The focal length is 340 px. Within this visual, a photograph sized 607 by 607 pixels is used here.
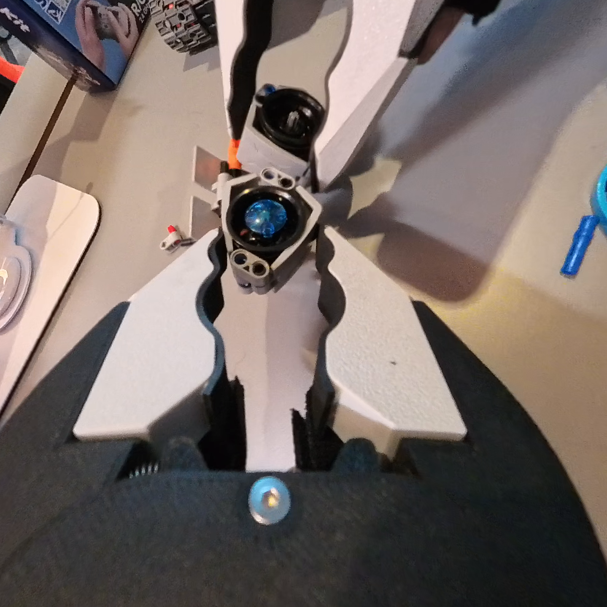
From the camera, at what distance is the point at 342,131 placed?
0.403 feet

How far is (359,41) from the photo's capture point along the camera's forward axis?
102 mm

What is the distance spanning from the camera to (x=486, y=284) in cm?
15.3

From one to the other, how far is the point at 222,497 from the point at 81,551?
0.73 inches

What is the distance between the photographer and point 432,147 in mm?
173

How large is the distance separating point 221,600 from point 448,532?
0.031m

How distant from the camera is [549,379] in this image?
0.140 meters

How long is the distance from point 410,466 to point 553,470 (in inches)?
0.90

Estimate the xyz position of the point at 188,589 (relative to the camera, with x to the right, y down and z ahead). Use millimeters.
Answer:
(-14, 34, 44)

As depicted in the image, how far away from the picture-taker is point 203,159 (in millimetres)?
171

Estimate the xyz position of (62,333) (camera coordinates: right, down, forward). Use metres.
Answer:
(-0.194, 0.023, 0.258)

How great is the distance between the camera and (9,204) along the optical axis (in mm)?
347

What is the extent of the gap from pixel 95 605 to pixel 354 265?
91 millimetres

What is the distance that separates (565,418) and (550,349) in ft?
0.079

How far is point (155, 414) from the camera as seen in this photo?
65 mm

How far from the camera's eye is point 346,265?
0.354 feet

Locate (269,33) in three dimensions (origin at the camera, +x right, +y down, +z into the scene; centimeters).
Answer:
(-1.5, -11.4, 12.9)
